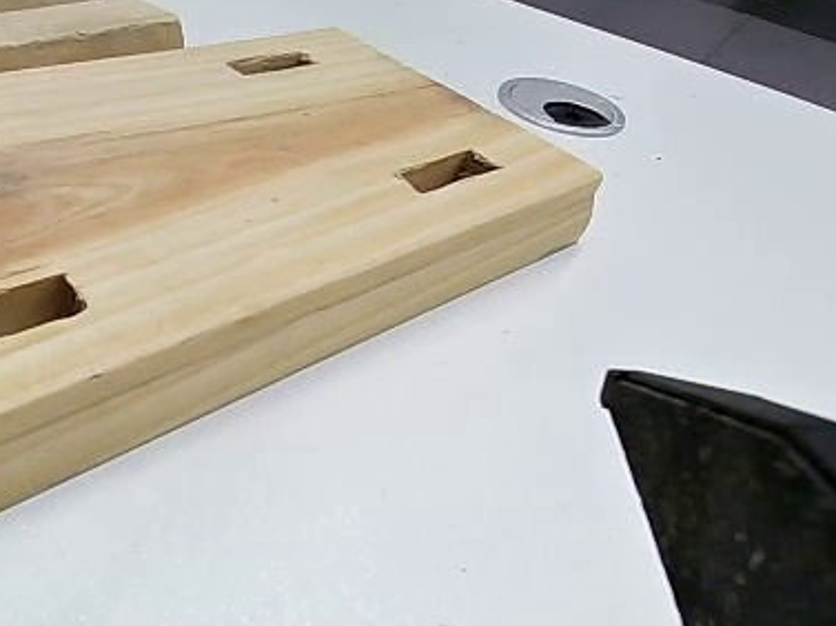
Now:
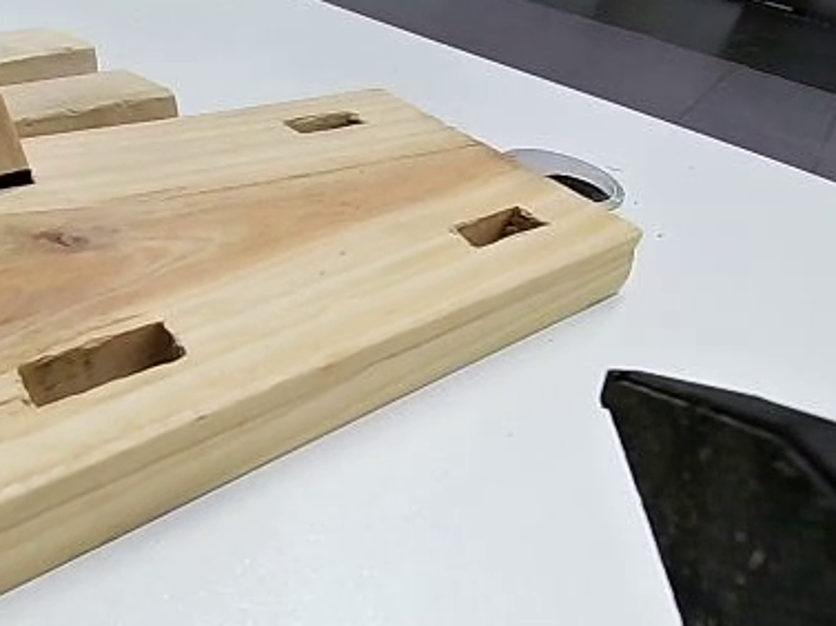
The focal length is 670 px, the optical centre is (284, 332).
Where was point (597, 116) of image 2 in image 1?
[601, 48]
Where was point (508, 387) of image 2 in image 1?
[504, 292]
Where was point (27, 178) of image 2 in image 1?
moved
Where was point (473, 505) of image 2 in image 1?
[467, 392]
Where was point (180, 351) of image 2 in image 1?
moved
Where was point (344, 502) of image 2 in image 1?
[345, 388]
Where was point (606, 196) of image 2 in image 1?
[607, 122]
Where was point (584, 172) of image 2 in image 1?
[586, 99]
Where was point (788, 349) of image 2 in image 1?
[779, 262]
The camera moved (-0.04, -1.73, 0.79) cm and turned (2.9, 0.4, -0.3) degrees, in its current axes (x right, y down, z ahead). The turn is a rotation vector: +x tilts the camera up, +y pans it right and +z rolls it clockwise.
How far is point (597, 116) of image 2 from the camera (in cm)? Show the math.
Same point in image 1: (601, 48)
Lens distortion: small
With the camera's turn undone = (601, 48) rotated by (-2.9, -0.4, 0.3) degrees = (590, 90)
Shift in y = 90 - 116 = -26 px
Pixels from centre = 90 - 332 = -242 px
Depth = (focal length * move down - pixels from centre * move ahead) / shift = (670 * (-1.73) - (-242) * 0.79) / (-26) = (-1159.1 - (-191.18)) / (-26) = -967.92 / (-26) = 37.2 cm
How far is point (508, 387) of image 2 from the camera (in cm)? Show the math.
Same point in image 1: (504, 292)
Lens distortion: small
With the camera's turn undone = (504, 292) rotated by (-2.9, -0.4, 0.3) degrees = (499, 327)
Shift in y = 327 - 387 = -60 px
Pixels from centre = 327 - 332 = -5 px
Depth = (focal length * move down - pixels from centre * move ahead) / shift = (670 * (-1.73) - (-5) * 0.79) / (-60) = (-1159.1 - (-3.95)) / (-60) = -1155.15 / (-60) = 19.3 cm
